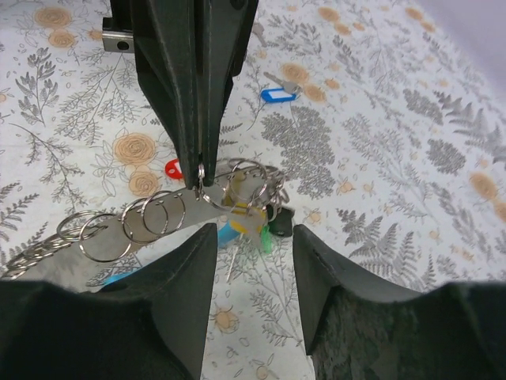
<question>If a wiper moved leftward across the whole photo, which would it pass later, the red tag seen at [172, 168] or the blue tag seen at [274, 95]?
(a) the red tag
(b) the blue tag</question>
<answer>a</answer>
<question>After rotating the picture a whole turn, is the red tag seen at [172, 168] on the left or right of the blue tag seen at [274, 95]?
(a) left
(b) right</question>
<answer>a</answer>
<question>Does a band rising from the image's bottom edge touch the blue tag seen at [274, 95] before it touches the red tag seen at [172, 168]?
(a) yes
(b) no</question>
<answer>b</answer>
